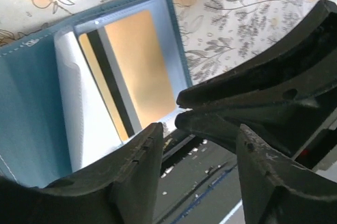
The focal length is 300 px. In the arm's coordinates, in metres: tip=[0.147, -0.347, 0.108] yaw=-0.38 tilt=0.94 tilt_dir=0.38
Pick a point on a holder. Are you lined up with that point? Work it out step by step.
Holder: at (14, 106)
Where the gripper would land if lowered straight down: (114, 95)
Offset right in the image ≈ -0.064 m
Offset up in the image ≈ 0.008 m, ignoring height (the point only appears below the landing spot because of the viewpoint)
Image right, in the arm's axes = (cos(yaw), sin(yaw)) = (cos(-0.38), sin(-0.38)) = (0.929, -0.371)
Image up, in the arm's axes = (-sin(yaw), cos(yaw)) = (0.371, 0.929)
Move = offset right × image right + offset up × image up = -0.064 × (0.929, -0.371) + 0.008 × (0.371, 0.929) = (-0.056, 0.031) m
Target = tip + move = (0.147, -0.347) + (-0.056, 0.031) = (0.091, -0.316) m
Distance to move = √((-0.056)² + 0.031²) = 0.064 m
Lined up (within 0.02 m)? 0.064 ≥ 0.02, so no
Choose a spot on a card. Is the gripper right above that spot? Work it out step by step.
Card: at (140, 69)
Where the gripper would land if lowered straight down: (114, 95)
Offset right in the image ≈ 0.022 m
Offset up in the image ≈ 0.015 m
Image right, in the arm's axes = (cos(yaw), sin(yaw)) = (cos(-0.38), sin(-0.38)) = (0.929, -0.371)
Image up, in the arm's axes = (-sin(yaw), cos(yaw)) = (0.371, 0.929)
Move = offset right × image right + offset up × image up = 0.022 × (0.929, -0.371) + 0.015 × (0.371, 0.929) = (0.026, 0.006) m
Target = tip + move = (0.147, -0.347) + (0.026, 0.006) = (0.173, -0.341) m
Distance to move = √(0.026² + 0.006²) = 0.027 m
Lined up (within 0.02 m)? 0.027 ≥ 0.02, so no
